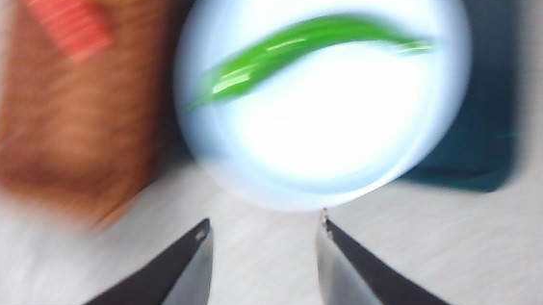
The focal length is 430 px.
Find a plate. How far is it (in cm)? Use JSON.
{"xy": [336, 148], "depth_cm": 31.5}
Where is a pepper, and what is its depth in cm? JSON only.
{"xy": [296, 51], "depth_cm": 31.3}
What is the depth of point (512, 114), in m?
0.267
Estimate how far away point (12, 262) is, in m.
0.487
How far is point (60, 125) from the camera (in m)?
0.452
